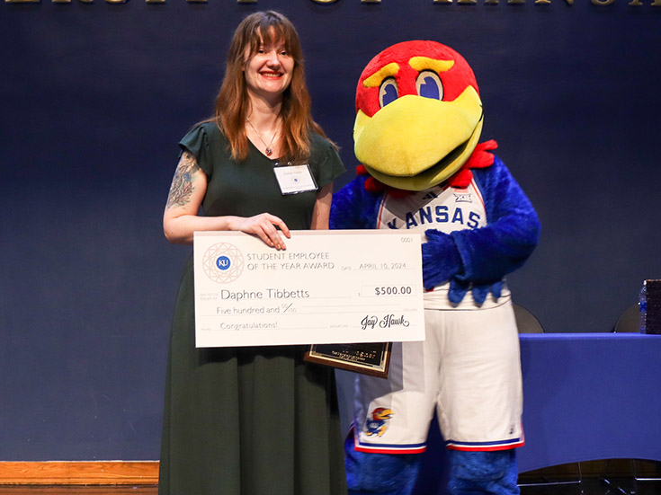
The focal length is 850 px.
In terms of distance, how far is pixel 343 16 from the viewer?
175 inches

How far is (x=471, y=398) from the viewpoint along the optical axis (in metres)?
2.28

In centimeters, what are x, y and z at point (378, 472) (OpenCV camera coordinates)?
(13, 61, 229)

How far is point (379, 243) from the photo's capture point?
6.84 ft

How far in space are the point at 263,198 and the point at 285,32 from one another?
0.42 meters

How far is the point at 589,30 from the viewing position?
4481 mm

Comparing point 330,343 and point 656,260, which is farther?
point 656,260

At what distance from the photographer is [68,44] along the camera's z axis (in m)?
4.40

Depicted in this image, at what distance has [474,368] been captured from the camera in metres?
2.28

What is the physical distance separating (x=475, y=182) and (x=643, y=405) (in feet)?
3.88

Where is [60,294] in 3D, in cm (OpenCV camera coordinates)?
(-137, 24, 432)

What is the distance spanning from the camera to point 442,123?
7.38ft

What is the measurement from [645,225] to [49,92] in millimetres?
3152

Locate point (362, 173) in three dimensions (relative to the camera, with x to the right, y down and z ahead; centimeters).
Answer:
(9, -21, 248)

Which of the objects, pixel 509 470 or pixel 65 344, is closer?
pixel 509 470

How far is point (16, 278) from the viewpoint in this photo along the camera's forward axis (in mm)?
4324

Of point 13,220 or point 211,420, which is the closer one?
point 211,420

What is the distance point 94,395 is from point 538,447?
92.1 inches

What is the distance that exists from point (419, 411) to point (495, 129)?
2.47 metres

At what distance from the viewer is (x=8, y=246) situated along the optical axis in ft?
14.2

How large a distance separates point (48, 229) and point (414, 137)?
8.87 feet
